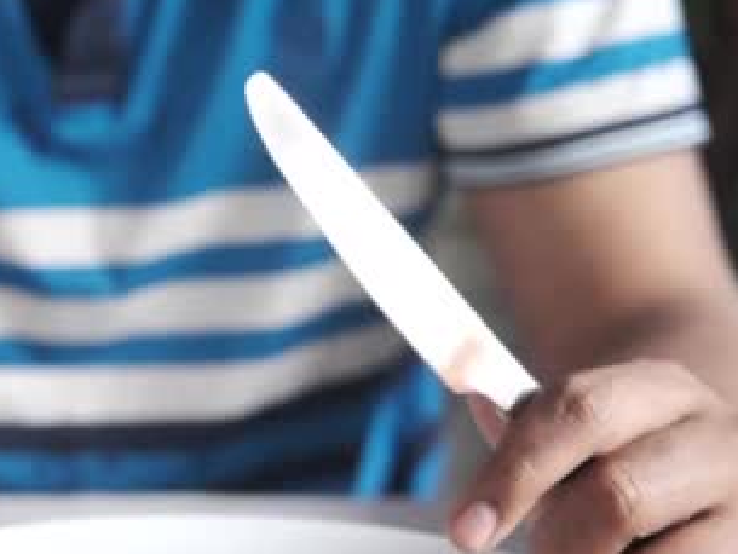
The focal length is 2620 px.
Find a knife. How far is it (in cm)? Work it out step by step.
Location: (385, 255)
Opposite edges: (248, 81), (511, 407)
Size in pixels = sqrt((511 - 248)^2 + (407 - 81)^2) = 419 px
True size: about 13.4 cm
Distance = focal length * true size / size in pixels = 2620 * 13.4 / 419 = 83.8 cm
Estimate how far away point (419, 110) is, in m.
1.330
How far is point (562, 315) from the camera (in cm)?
125.5
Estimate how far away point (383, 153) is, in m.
1.339
